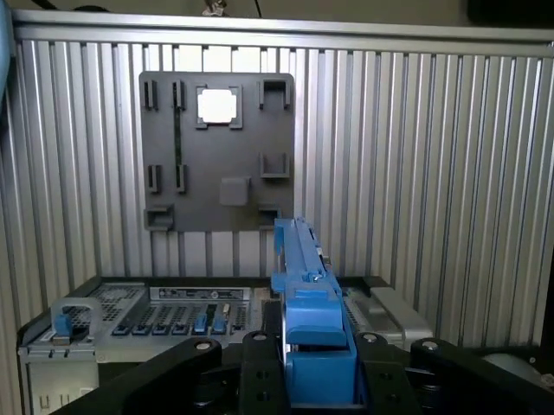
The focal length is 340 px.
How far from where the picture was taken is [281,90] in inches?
18.45

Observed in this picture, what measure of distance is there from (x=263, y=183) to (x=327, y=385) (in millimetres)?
393

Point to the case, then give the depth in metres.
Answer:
(164, 315), 0.422 metres

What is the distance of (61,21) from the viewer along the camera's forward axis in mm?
443

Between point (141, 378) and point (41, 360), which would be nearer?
point (141, 378)

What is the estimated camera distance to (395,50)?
19.05 inches

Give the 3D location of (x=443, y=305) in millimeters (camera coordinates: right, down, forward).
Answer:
(265, 149, 541)

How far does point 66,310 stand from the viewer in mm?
374

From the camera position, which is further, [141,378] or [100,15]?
[100,15]

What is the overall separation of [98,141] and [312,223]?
321 mm

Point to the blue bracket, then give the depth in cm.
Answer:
[313, 315], 11.0 cm

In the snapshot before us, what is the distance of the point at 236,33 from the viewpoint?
1.532 ft

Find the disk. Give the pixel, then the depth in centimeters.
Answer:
(303, 277), 13.9 centimeters

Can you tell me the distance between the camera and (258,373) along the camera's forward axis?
92mm

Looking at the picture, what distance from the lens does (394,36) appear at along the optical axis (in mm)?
484

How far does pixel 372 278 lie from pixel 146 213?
325 mm

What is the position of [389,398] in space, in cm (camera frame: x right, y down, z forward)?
(2.7, 4.5, 8.2)

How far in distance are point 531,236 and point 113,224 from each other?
25.08 inches

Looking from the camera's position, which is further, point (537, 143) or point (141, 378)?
point (537, 143)

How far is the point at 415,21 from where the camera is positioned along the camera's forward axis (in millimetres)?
1268
